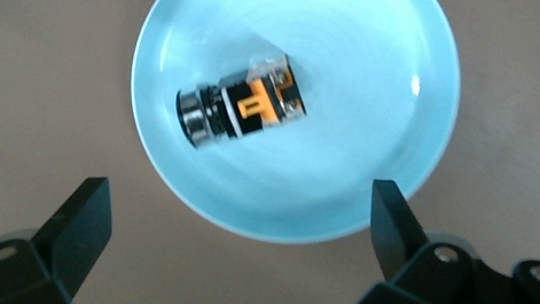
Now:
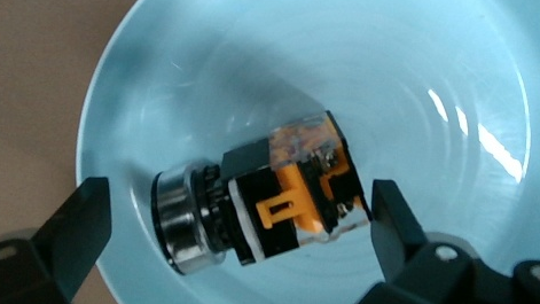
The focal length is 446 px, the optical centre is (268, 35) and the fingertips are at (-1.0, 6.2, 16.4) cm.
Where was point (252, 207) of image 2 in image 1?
[235, 105]
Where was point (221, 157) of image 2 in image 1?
[218, 81]
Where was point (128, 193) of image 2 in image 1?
[162, 105]
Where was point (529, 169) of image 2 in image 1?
[418, 85]
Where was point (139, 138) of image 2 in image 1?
[168, 71]
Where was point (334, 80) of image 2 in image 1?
[290, 34]
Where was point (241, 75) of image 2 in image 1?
[232, 30]
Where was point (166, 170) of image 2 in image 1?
[185, 88]
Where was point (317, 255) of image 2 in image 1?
[273, 134]
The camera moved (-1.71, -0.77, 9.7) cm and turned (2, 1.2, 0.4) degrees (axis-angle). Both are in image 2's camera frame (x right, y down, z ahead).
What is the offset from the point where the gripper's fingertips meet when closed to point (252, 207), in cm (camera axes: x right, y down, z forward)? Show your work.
Match in image 1: (235, 105)
Lens distortion: small
Without the rotation = (235, 105) rotated by (-2, -1.2, -0.4) degrees = (226, 121)
Disparity in y = 121 − 207 = -86 px
Pixels from centre = 121 − 35 = 86 px
Depth = (focal length × move down − pixels from centre × move ahead) / disparity = (446 × (-0.77) − 86 × 9.7) / (-86) = (-343.42 − 834.2) / (-86) = -1177.62 / (-86) = 13.7 cm
Right of the camera = (x − centre x) × depth / focal length = (252 − 268) × 13.7 / 446 = -0.5 cm
Down from the camera = (y − centre y) × depth / focal length = (207 − 35) × 13.7 / 446 = 5.3 cm
Offset = (right, down, depth) − fingertips = (-0.5, 5.3, 13.7) − (-1.0, 6.2, 16.4) = (0.5, -0.9, -2.7) cm
Between the fingers? maybe
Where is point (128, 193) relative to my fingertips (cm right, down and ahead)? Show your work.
Match in image 1: (162, 105)
Lens distortion: small
Without the rotation = (162, 105) rotated by (-2, -1.2, -0.4) degrees = (152, 122)
Disparity in y = 122 − 193 = -71 px
Pixels from centre = 122 − 35 = 87 px
Depth = (focal length × move down − pixels from centre × move ahead) / disparity = (446 × (-0.77) − 87 × 9.7) / (-71) = (-343.42 − 843.9) / (-71) = -1187.32 / (-71) = 16.7 cm
Right of the camera = (x − centre x) × depth / focal length = (128 − 268) × 16.7 / 446 = -5.2 cm
Down from the camera = (y − centre y) × depth / focal length = (193 − 35) × 16.7 / 446 = 5.9 cm
Offset = (right, down, depth) − fingertips = (-5.2, 5.9, 16.7) − (-1.0, 6.2, 16.4) = (-4.2, -0.3, 0.3) cm
Between the fingers? maybe
